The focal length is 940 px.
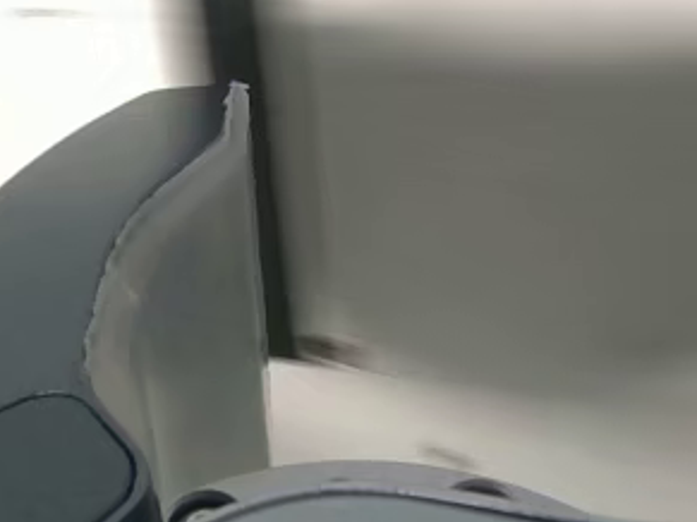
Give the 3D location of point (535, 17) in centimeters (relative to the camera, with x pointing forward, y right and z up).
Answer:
(16.1, 3.2, 4.2)

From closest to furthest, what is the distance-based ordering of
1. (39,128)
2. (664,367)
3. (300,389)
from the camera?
1. (39,128)
2. (664,367)
3. (300,389)

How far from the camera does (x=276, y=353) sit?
0.228 meters

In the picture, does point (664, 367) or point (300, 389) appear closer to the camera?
point (664, 367)

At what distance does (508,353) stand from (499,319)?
0.035 feet

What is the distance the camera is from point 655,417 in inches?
8.77

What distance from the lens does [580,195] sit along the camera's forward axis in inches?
7.27

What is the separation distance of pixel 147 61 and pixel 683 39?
0.096m

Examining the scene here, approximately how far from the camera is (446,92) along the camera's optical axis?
0.173 metres

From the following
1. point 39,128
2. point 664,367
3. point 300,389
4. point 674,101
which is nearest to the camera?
point 674,101

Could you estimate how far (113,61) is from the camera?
0.178 metres

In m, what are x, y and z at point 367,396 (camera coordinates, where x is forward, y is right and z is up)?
(0.233, 0.004, -0.032)

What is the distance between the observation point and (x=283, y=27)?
6.61 inches

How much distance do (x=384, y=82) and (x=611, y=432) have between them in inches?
4.14

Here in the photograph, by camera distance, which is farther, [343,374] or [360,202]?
[343,374]

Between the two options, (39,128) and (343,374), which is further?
(343,374)

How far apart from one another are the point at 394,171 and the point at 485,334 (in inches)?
1.86

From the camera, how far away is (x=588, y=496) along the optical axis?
0.245 meters

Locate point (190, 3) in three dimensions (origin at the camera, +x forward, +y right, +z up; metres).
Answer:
(0.167, -0.029, 0.047)

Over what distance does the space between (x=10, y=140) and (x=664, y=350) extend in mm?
147

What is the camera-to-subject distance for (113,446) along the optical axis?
0.070m

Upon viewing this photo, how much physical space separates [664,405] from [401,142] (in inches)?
3.51

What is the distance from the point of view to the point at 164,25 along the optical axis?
0.561 ft
